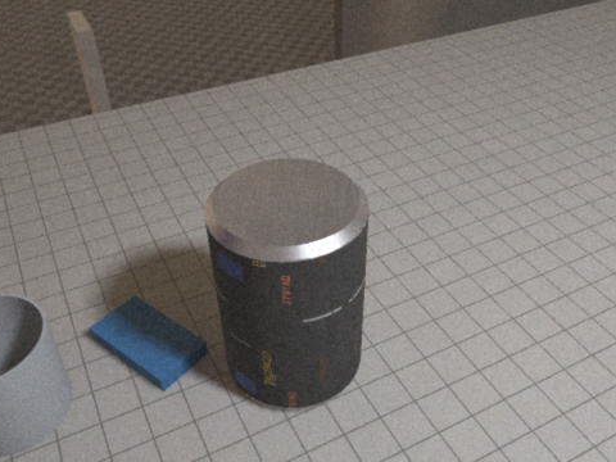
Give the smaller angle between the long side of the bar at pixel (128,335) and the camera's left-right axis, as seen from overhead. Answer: 38°
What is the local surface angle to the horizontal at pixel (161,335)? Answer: 0°
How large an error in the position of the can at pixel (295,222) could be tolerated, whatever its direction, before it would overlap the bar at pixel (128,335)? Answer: 0.5 inches
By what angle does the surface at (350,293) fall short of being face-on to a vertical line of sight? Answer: 90°
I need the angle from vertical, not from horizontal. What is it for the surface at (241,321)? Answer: 0°
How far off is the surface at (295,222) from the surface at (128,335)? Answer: 5.6 inches
